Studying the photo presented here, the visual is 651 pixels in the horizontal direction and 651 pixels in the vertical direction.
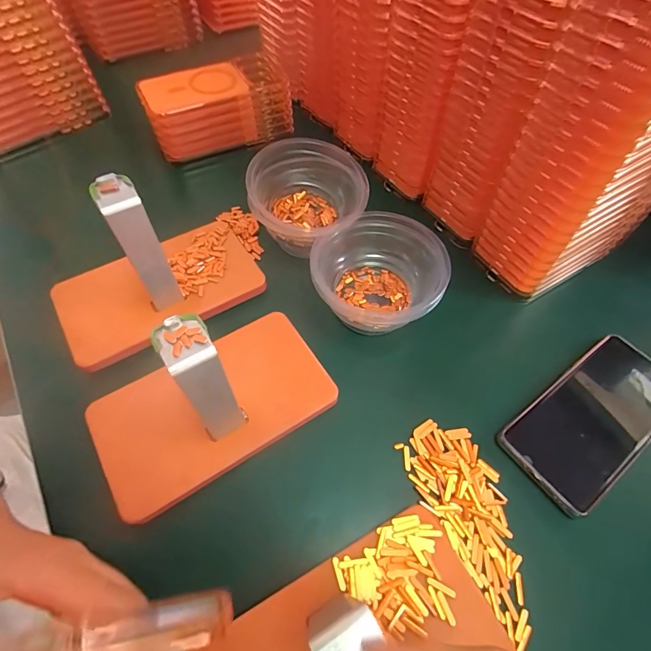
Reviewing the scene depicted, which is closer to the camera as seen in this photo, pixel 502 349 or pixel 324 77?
pixel 502 349

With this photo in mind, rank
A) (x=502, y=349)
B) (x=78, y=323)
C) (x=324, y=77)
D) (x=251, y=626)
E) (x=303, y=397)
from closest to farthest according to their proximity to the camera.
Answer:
1. (x=251, y=626)
2. (x=303, y=397)
3. (x=78, y=323)
4. (x=502, y=349)
5. (x=324, y=77)

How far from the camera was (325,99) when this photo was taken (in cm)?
47.9

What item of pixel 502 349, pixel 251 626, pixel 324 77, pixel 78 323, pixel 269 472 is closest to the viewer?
pixel 251 626

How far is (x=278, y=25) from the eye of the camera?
1.553ft

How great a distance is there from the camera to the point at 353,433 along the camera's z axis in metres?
0.514

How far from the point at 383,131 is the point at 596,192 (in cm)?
22.5

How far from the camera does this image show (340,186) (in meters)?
0.398

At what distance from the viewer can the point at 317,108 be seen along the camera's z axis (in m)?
0.502

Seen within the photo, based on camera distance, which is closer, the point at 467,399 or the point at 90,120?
the point at 467,399

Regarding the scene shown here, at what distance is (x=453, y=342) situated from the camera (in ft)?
1.456

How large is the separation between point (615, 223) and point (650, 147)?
0.099 metres

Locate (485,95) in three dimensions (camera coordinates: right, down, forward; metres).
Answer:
(0.122, -0.175, 0.303)

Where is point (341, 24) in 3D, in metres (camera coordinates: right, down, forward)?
(0.016, -0.294, 0.387)

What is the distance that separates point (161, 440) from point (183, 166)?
336 millimetres

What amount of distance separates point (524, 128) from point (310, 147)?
18.8 cm

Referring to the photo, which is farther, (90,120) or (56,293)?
(90,120)

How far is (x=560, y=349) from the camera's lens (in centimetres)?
38.5

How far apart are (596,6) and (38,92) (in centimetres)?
53.4

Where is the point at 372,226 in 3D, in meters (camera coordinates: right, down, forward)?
(0.043, -0.089, 0.356)

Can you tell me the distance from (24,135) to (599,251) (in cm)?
64.5

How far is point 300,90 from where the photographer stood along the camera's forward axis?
1.673 ft

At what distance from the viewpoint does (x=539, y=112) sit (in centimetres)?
27.2
